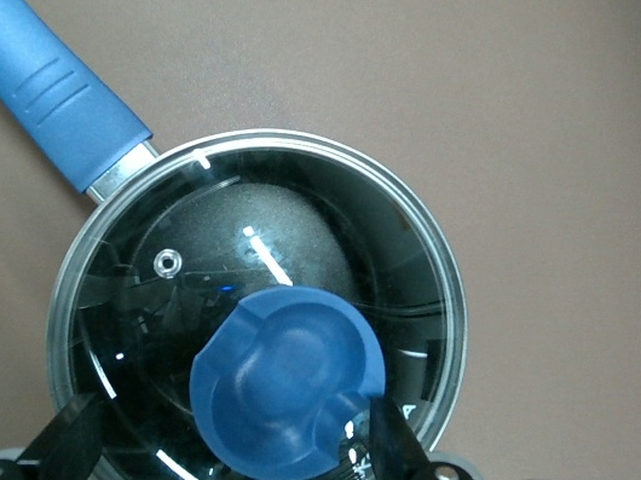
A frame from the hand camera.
If the image were mirrored left-to-right, which side would the lid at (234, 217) be on relative to the handle, left or right?
=> Left
If every pixel's x is replaced by image width minus x, does the handle then sit to the right or left of the lid?
=> Right
If the lens is focused on the handle, should I tell the photographer to turn the focus farther or nearer to sharpen the lid?
=> Farther
